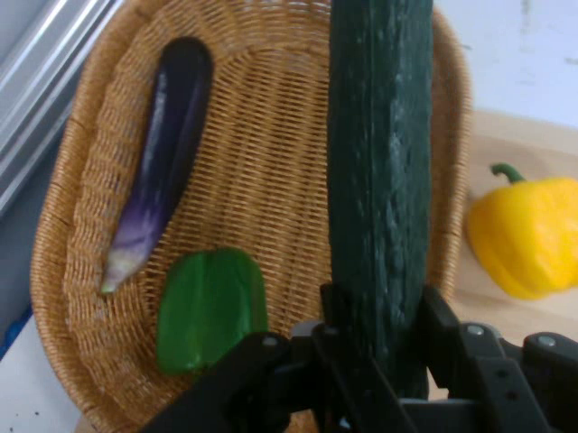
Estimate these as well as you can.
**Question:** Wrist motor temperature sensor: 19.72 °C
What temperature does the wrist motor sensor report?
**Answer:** The wrist motor sensor reports 19.72 °C.

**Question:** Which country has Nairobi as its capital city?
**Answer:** Nairobi is the capital city of Kenya.

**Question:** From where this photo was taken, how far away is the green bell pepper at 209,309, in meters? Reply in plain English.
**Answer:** About 0.340 m.

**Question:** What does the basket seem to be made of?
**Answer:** Woven wicker

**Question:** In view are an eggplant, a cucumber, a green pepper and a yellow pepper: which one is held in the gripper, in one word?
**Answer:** Cucumber

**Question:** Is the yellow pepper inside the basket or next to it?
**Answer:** The yellow pepper is next to the basket.

